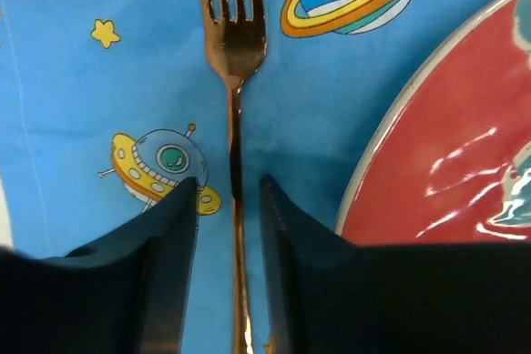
Query: Is the gripper's aim off the fork located at <232, 35> by no more than 30mm?
Result: no
Query: Relative to the gripper, is the red plate located at <458, 163> on the left?
Result: no
Query: Distance from the jaw tips to the fork located at <232, 35> along the approach axis (mm)? Digits only.
Result: 30
